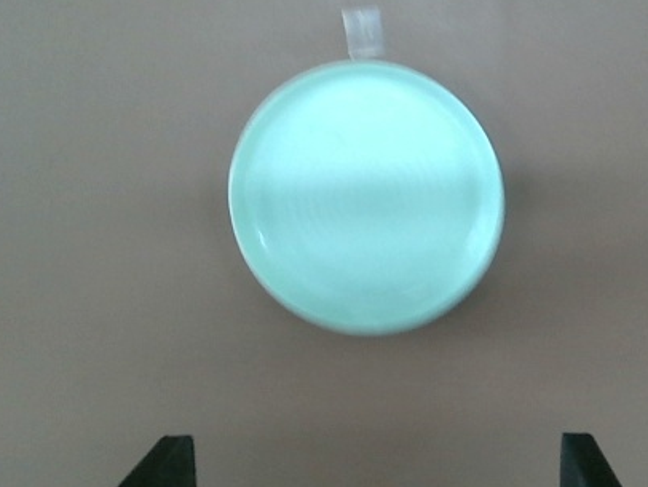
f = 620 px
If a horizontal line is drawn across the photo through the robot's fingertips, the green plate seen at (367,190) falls above it.
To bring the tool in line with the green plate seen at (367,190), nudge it left.
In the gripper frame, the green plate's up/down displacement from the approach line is 5 cm up.
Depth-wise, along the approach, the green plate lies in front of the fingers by 27 cm.
